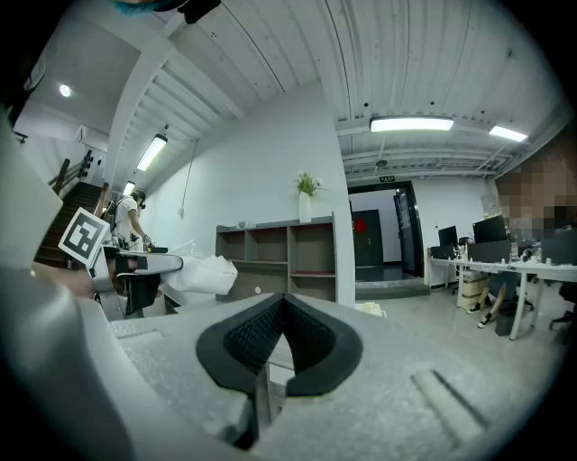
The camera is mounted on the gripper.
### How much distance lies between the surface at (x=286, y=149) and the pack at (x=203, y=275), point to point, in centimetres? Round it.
Straight line: 106 cm.

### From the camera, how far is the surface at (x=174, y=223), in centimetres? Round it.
The depth is 159 cm.

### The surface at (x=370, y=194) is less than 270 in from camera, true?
yes

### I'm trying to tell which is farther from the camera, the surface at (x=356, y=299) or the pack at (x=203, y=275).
The surface at (x=356, y=299) is the farther one.

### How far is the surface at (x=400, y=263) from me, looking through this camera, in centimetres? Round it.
It's 314 cm away.

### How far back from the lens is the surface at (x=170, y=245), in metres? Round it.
About 1.57 m.

